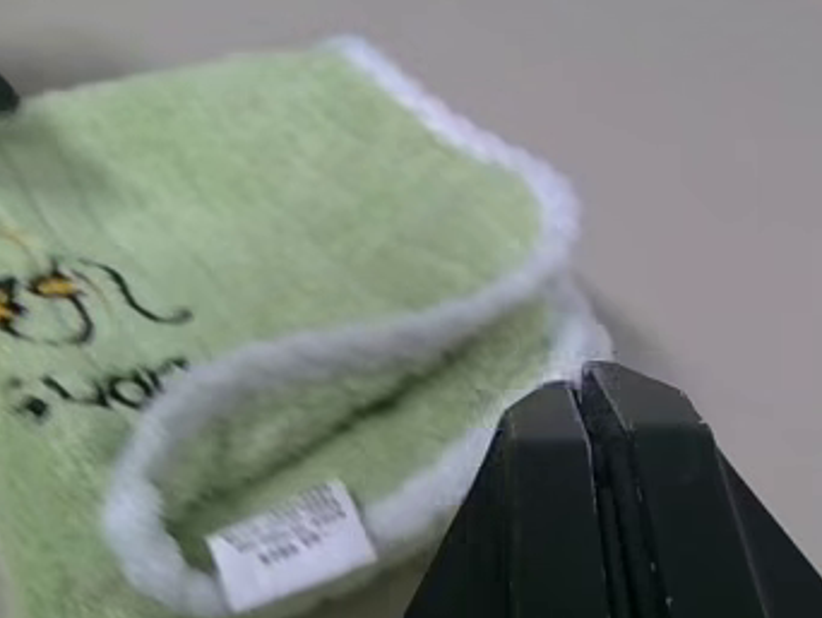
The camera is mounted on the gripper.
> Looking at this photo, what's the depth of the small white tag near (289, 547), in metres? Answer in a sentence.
I'd estimate 0.16 meters.
